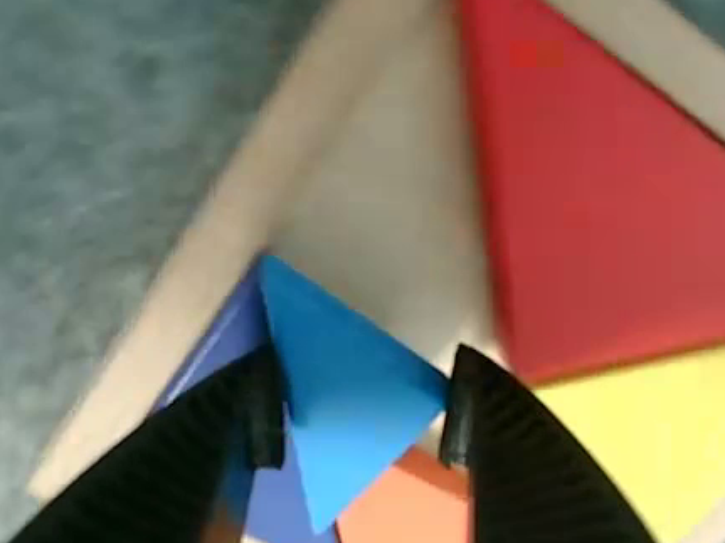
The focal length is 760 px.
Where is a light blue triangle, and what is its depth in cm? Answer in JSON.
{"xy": [364, 395], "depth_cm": 11.4}
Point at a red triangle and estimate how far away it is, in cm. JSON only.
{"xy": [641, 244], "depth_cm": 12.1}
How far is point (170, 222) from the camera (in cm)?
12.1
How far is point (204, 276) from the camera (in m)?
0.12
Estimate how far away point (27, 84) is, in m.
0.11
